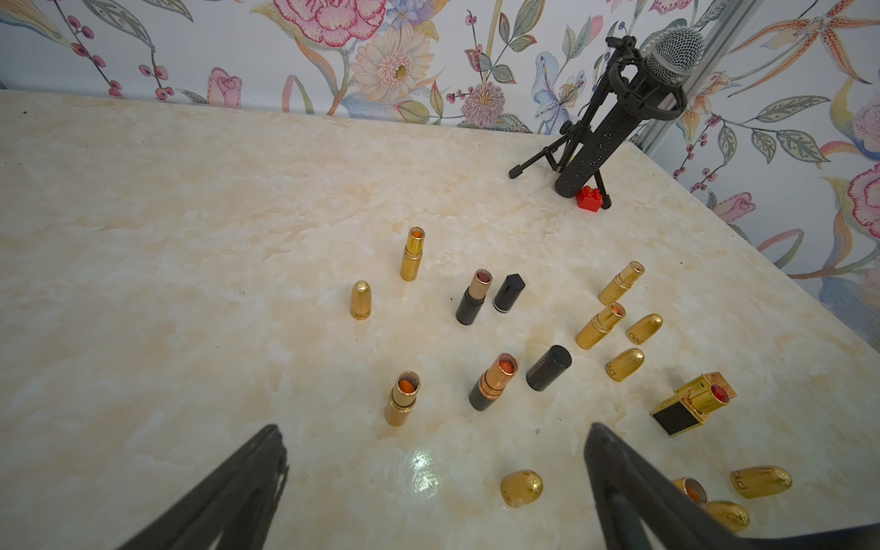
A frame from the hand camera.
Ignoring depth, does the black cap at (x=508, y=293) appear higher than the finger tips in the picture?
Yes.

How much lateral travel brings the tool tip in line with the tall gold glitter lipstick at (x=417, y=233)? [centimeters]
About 1.8cm left.

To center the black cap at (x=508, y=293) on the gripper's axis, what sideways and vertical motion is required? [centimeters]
The gripper should go 7.5cm right and 7.6cm down.

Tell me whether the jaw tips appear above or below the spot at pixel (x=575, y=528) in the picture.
In the picture, the jaw tips are above the spot at pixel (x=575, y=528).

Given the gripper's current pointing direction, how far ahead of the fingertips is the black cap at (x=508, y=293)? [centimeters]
Roughly 20.8cm.

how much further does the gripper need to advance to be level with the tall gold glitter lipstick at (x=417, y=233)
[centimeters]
Around 21.9cm forward.

